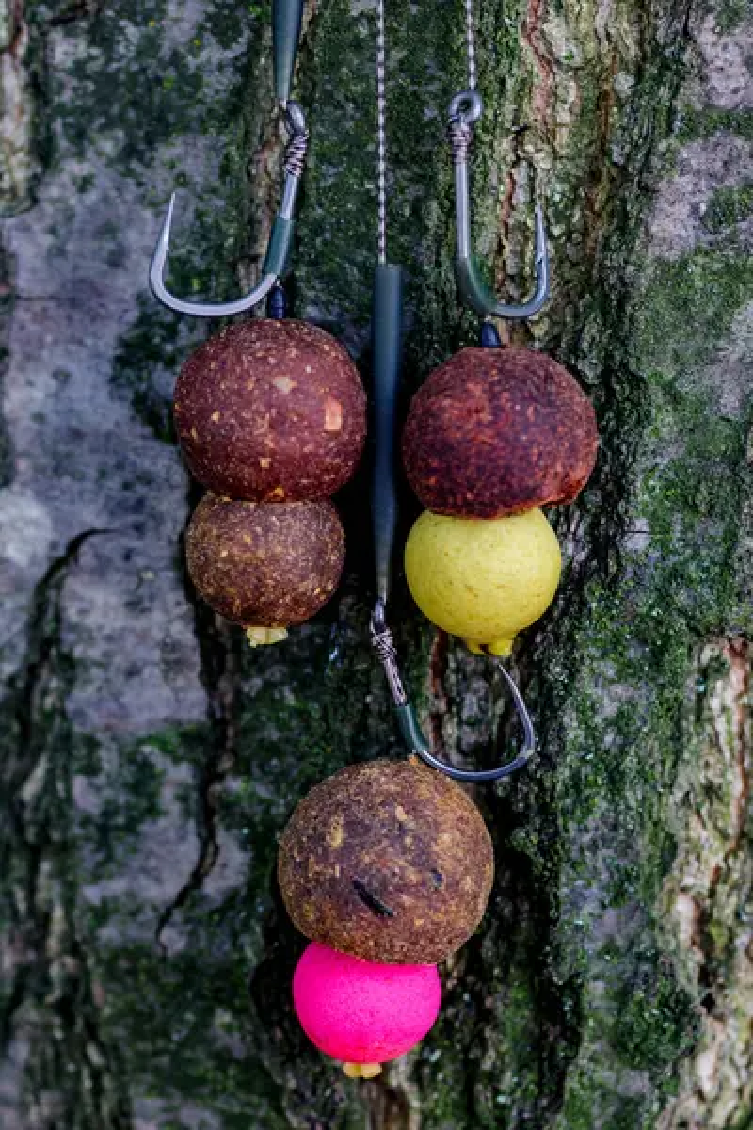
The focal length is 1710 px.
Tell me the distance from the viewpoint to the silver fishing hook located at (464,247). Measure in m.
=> 0.16
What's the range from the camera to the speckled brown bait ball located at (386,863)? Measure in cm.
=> 16
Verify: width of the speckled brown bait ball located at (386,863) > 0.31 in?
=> Yes.
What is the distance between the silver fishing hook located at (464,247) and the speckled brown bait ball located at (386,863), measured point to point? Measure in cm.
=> 6
